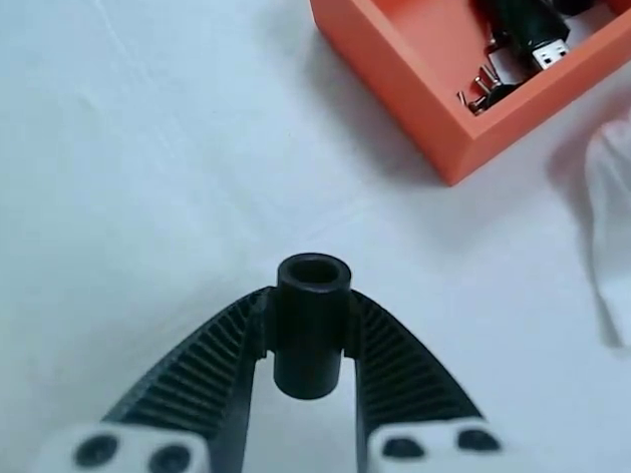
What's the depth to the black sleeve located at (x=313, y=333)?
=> The range from the camera to the black sleeve located at (x=313, y=333) is 12.2 centimetres.
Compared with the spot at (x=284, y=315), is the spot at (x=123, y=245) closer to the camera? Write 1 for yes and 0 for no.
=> 0
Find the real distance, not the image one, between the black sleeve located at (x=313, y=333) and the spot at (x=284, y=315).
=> The real-world distance between the black sleeve located at (x=313, y=333) and the spot at (x=284, y=315) is approximately 0.9 centimetres.
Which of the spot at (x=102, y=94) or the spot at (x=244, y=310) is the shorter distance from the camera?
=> Checking the spot at (x=102, y=94) against the spot at (x=244, y=310), the one with less depth is the spot at (x=244, y=310).
